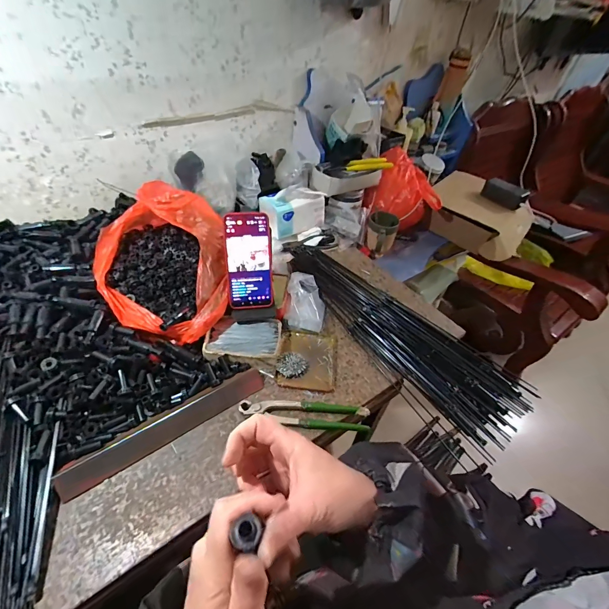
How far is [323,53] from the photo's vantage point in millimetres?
798

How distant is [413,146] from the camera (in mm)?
1127

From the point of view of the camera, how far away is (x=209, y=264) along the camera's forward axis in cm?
54.3

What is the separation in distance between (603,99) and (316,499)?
8.822 feet

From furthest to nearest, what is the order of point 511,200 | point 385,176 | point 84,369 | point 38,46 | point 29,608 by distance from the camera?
point 511,200, point 385,176, point 38,46, point 84,369, point 29,608

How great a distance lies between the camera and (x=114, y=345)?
1.599ft

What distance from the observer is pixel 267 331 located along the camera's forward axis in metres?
0.579

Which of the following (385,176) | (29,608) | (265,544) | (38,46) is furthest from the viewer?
(385,176)

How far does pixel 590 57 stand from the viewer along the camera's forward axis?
189.0cm

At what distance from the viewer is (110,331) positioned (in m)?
0.491

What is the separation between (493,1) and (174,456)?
4.709 feet

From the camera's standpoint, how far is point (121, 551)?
36.8 cm

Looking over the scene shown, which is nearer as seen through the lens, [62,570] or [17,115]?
[62,570]

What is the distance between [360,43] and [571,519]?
1.074 metres

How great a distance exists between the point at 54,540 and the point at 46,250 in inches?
19.41

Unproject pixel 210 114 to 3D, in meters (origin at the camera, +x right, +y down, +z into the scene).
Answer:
(-0.216, -0.436, 0.723)

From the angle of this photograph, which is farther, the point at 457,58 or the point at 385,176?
the point at 457,58

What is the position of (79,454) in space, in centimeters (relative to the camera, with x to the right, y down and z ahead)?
(-30.2, 20.1, 42.1)

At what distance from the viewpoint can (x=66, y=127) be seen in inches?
23.46

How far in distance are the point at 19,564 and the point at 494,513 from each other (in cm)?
48.7

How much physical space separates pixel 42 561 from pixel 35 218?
62.0cm

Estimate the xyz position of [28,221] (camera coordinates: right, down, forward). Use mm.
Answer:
(-573, -173, 652)

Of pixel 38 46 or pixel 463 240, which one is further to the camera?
pixel 463 240
